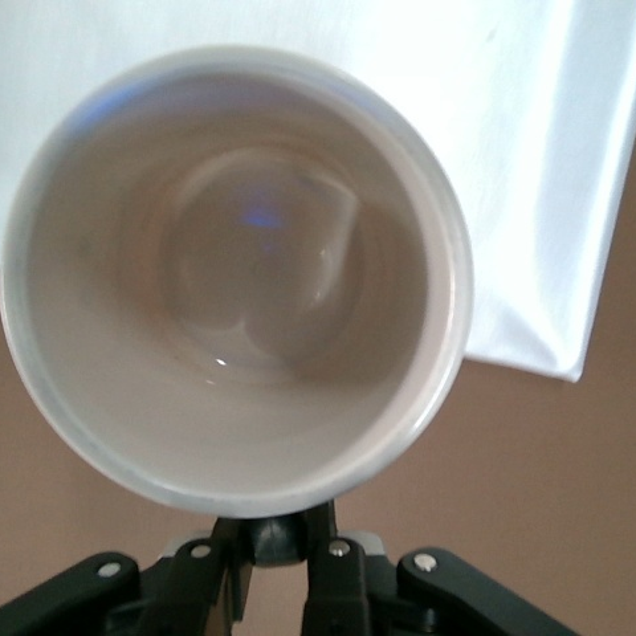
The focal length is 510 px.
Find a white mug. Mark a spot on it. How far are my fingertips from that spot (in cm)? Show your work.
Where the fingertips would meet: pixel (282, 506), depth ≈ 16.4 cm
White mug: pixel (235, 281), depth ≈ 18.8 cm
Forward = object depth - fingertip depth = 18.8 - 16.4 = 2.4 cm
Right of the fingertips ≈ -1.9 cm
Down from the fingertips ≈ -7.4 cm
Straight-line distance = √(forward² + right² + down²) = √(2.4² + (-1.9)² + (-7.4)²) = 8.0 cm
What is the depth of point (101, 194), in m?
0.126
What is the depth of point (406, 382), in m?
0.122
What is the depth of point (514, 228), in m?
0.247
